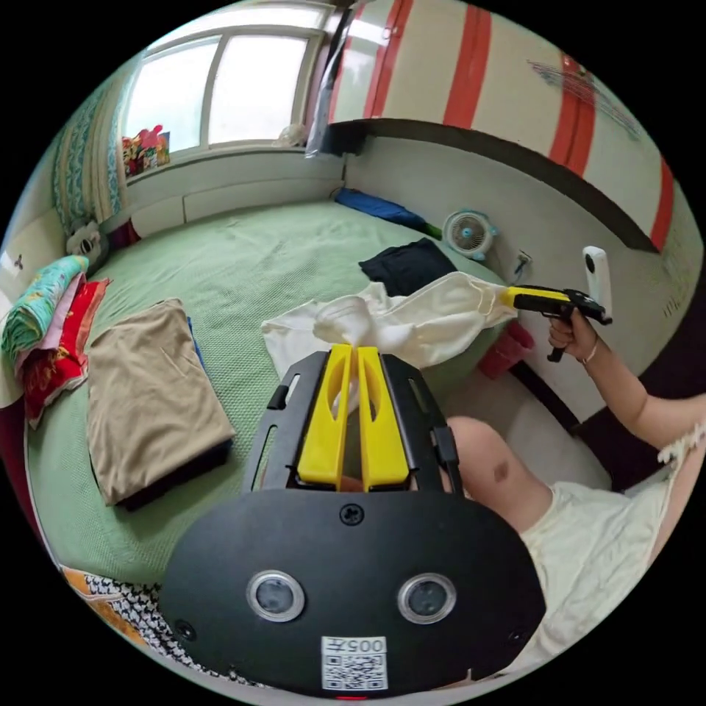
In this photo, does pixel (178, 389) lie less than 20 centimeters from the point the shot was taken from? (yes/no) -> no
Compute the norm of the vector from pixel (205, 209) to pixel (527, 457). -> 283.4 centimeters
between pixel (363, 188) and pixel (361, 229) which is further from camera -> pixel (363, 188)
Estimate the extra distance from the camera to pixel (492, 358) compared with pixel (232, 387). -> 82.2 centimeters
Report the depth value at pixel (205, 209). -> 103.1 centimeters
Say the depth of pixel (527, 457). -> 97.8 centimeters
